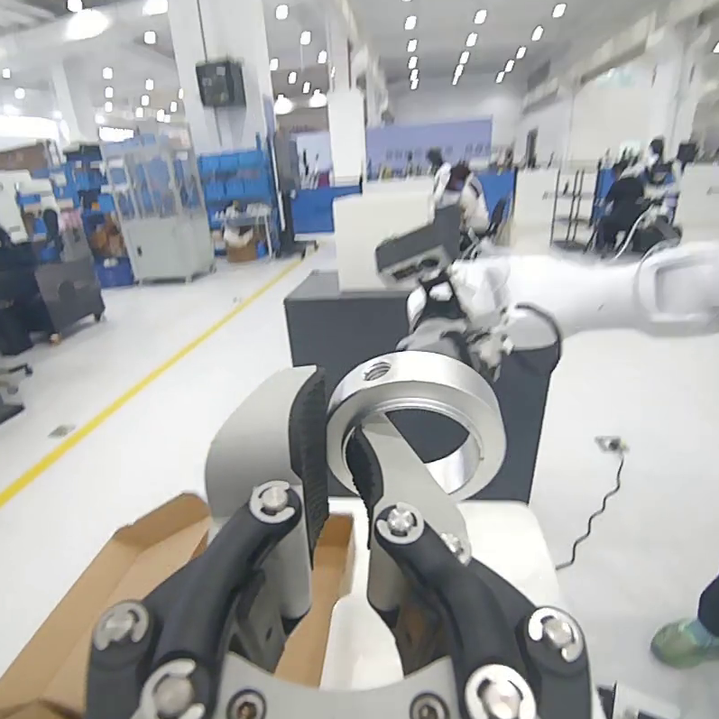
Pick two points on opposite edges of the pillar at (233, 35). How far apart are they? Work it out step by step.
Real size ≈ 118.0 cm
Opposite edges: (173, 43), (266, 32)
Size in the image = √((266 − 173)² + (43 − 32)²) = 94 px
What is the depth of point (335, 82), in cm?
662.2
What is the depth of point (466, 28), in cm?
641.9
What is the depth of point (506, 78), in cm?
656.0
